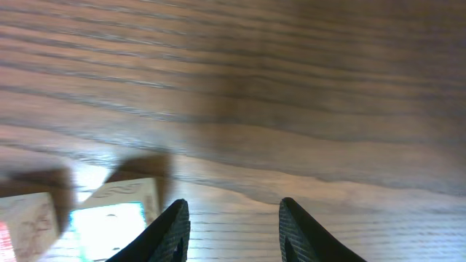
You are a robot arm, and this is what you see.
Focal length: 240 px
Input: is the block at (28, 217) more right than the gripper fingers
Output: Nope
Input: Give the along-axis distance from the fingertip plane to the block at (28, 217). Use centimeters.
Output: 1.0
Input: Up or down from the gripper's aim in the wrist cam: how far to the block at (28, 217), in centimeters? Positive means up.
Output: -1.2
